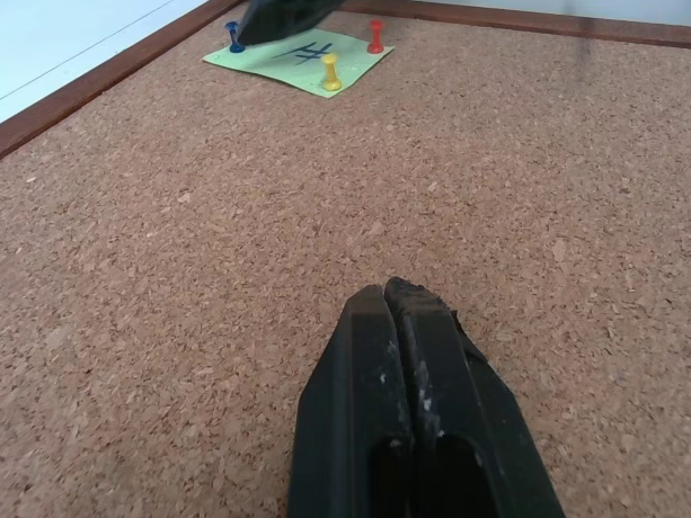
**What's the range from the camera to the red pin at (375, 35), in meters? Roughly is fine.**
0.20 meters

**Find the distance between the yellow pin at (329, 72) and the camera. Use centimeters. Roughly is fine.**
18 centimeters

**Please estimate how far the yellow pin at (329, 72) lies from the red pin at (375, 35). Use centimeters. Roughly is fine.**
4 centimeters

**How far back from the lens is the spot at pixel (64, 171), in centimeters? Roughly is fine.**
15 centimeters

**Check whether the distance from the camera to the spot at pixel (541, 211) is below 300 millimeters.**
yes

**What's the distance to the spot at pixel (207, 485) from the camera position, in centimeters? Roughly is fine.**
8 centimeters

